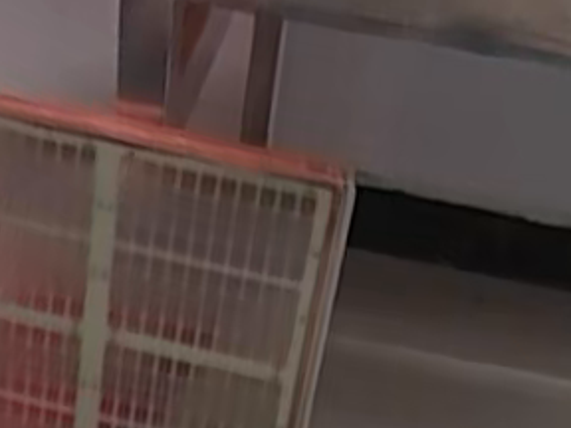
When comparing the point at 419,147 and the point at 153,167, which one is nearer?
the point at 153,167

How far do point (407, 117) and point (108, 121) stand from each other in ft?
2.085

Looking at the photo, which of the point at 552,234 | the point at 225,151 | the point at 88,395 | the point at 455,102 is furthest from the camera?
the point at 552,234

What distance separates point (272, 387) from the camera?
0.666 m

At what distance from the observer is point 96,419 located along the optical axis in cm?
69.8

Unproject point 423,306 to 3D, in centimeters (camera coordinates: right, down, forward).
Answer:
(16.6, 11.1, 133.7)

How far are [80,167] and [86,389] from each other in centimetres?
14.5

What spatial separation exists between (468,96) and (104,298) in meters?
0.574

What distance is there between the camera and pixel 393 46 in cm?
107.3

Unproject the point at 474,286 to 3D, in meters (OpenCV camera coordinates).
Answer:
(0.228, 0.087, 1.339)

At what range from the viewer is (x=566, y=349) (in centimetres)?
122.8

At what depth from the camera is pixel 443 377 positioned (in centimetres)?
106.9

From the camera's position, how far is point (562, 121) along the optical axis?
1164 millimetres

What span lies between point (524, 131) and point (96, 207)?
0.665m

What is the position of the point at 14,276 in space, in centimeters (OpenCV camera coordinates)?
(-16.3, 3.8, 66.6)

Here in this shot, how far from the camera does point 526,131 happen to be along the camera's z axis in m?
1.190

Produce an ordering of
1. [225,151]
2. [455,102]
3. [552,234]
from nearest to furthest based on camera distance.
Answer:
[225,151], [455,102], [552,234]

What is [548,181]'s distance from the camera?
4.183 ft

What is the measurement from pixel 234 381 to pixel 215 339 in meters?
0.031

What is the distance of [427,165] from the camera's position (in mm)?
1288

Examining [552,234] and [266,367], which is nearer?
[266,367]

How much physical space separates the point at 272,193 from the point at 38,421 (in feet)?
0.749

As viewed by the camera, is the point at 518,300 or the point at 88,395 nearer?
the point at 88,395
